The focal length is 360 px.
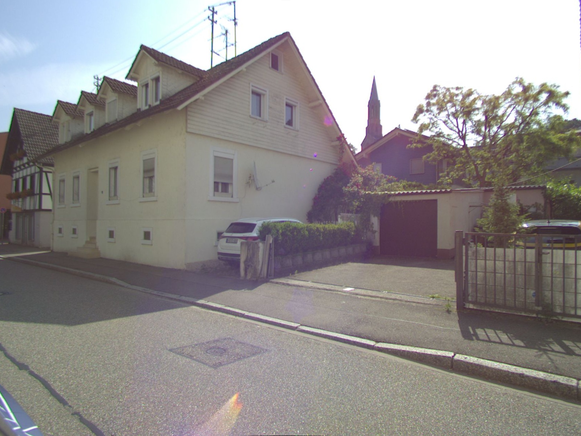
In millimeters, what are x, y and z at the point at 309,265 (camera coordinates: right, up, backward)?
(571, -1408, -10990)

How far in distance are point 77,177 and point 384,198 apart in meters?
14.7

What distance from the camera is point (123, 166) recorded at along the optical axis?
47.7ft

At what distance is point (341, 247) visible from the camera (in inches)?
505

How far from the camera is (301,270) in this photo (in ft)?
35.2

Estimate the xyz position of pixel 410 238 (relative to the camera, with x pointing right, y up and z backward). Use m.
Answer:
(4.64, -0.77, -13.99)

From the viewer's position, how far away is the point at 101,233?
1573 centimetres

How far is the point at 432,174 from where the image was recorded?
28027mm

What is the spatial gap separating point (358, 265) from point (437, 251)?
3512 mm

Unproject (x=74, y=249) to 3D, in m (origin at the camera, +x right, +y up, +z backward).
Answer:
(-10.70, -1.53, -17.88)

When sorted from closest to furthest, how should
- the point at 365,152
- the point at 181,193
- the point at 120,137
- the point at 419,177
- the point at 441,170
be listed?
the point at 181,193 → the point at 120,137 → the point at 441,170 → the point at 419,177 → the point at 365,152

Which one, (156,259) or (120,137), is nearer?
(156,259)

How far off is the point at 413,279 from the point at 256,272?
3985mm

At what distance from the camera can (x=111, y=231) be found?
49.3 ft

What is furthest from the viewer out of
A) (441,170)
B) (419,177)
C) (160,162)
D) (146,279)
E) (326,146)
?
(419,177)

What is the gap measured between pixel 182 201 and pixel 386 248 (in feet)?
26.6

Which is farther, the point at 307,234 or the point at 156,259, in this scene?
the point at 156,259

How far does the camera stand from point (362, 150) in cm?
3100

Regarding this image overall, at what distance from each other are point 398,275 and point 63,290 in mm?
8637

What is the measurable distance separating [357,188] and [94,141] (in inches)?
473

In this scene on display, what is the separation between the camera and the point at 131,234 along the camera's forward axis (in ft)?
45.3

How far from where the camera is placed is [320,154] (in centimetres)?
1691

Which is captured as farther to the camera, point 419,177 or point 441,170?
point 419,177
